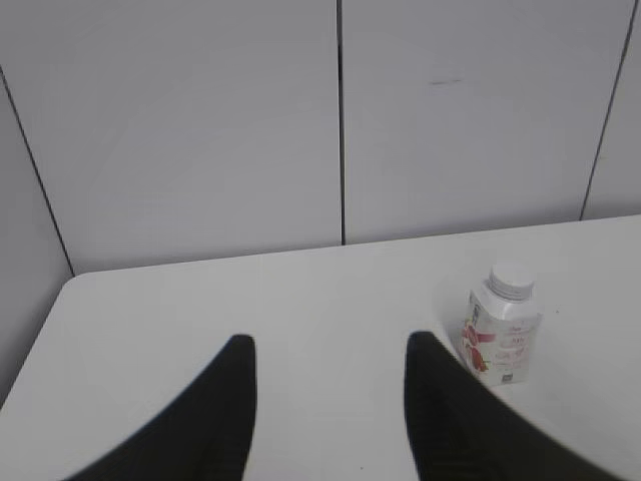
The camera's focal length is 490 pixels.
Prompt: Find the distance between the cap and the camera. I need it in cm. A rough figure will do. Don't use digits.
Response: forty centimetres

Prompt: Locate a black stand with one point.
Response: black stand not found

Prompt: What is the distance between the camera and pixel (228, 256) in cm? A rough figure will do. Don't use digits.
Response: sixty-three centimetres

